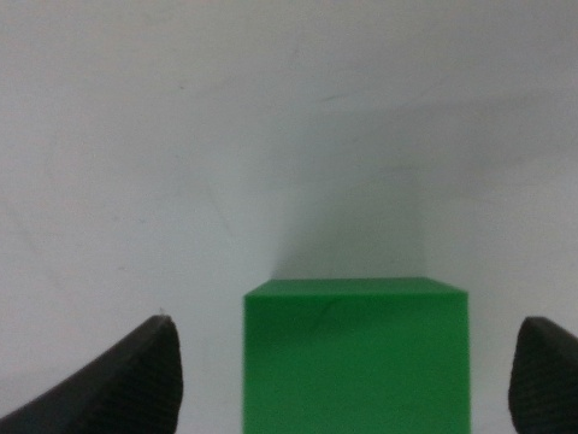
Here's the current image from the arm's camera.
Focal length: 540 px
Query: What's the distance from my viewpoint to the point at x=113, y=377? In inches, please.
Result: Looking through the camera, the point at x=113, y=377 is about 3.5 in away.
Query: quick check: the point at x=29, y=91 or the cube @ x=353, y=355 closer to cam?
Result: Of the point at x=29, y=91 and the cube @ x=353, y=355, nearest the camera position is the cube @ x=353, y=355.
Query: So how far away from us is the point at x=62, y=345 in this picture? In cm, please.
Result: The point at x=62, y=345 has a depth from the camera of 16.3 cm.
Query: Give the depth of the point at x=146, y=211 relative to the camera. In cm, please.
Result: The depth of the point at x=146, y=211 is 16.5 cm.
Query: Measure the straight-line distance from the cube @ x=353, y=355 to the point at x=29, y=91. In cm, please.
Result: The Euclidean distance from the cube @ x=353, y=355 to the point at x=29, y=91 measures 12.7 cm.
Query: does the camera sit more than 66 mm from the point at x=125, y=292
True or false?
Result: true
